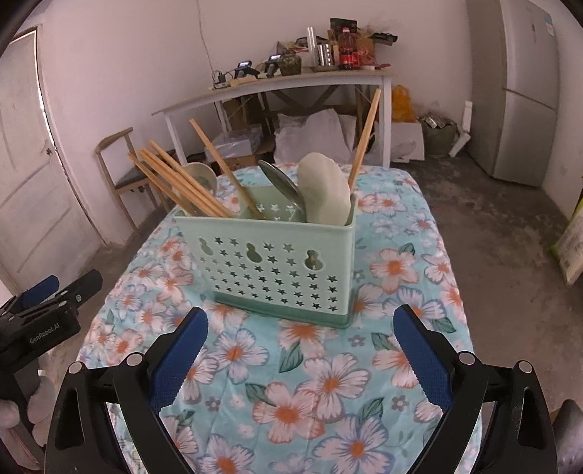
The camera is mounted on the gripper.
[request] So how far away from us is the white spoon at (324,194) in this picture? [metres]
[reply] 0.198
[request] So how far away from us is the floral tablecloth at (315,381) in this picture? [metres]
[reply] 0.204
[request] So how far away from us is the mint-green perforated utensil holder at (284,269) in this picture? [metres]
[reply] 0.221
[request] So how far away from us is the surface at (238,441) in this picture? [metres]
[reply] 0.161
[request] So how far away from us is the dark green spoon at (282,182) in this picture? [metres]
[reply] 0.213
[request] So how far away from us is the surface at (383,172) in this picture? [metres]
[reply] 0.473
